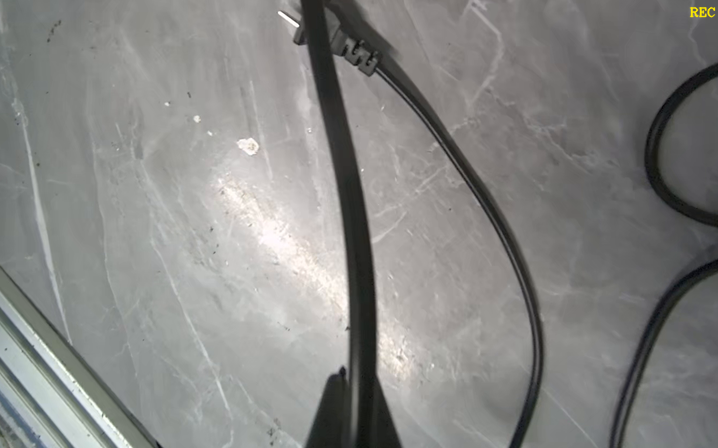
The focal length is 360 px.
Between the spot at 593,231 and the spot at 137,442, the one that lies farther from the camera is the spot at 137,442.
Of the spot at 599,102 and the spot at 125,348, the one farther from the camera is the spot at 125,348.
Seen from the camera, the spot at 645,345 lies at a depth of 7in.
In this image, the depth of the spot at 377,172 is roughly 8in.
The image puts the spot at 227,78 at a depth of 8in.
